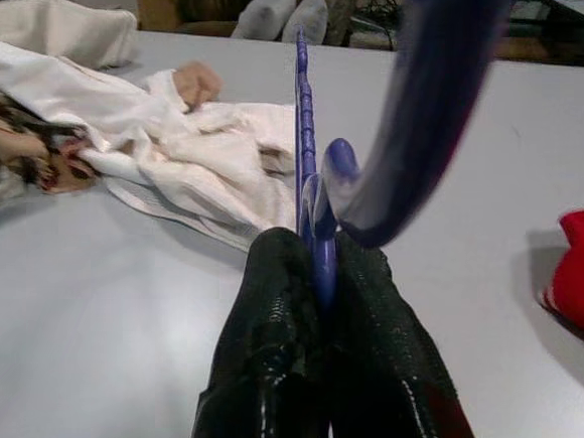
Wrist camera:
- Estimate the camera's range to the spot at pixel (31,140).
[a] 442 mm
[b] 310 mm
- [b] 310 mm
- Is the spot at pixel (75,43) farther from the camera than the spot at pixel (247,291), or is it the other way around?
[a] the spot at pixel (247,291)
[b] the spot at pixel (75,43)
- [b] the spot at pixel (75,43)
- So how far is the spot at pixel (357,366) from the spot at pixel (247,291)?
[a] 75 mm
[b] 22 mm
[c] 33 mm
[d] 50 mm
- [b] 22 mm
- What depth does the camera see the spot at pixel (74,379) at?
[a] 402 mm
[b] 210 mm
- [b] 210 mm
- Is the spot at pixel (281,327) less than 40 mm out from the lens?
[a] Yes
[b] No
- [b] No
